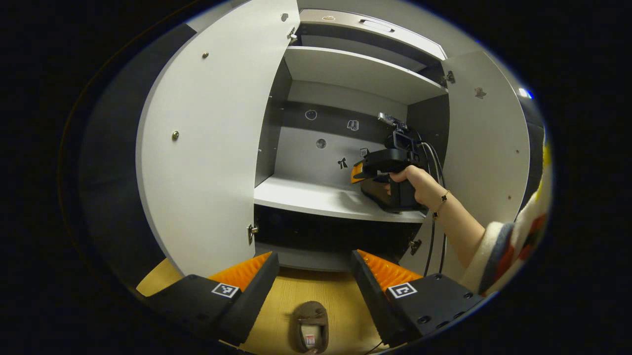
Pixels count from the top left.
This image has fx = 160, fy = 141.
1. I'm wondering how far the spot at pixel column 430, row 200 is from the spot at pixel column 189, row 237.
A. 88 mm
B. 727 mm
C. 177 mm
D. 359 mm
D
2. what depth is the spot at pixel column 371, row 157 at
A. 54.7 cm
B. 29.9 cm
B
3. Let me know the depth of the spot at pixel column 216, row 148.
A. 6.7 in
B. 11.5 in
A
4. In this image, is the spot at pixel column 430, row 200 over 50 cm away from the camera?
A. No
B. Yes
A
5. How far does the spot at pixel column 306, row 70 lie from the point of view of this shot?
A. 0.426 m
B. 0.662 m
A
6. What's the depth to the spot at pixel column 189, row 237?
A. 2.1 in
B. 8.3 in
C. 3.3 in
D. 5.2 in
D
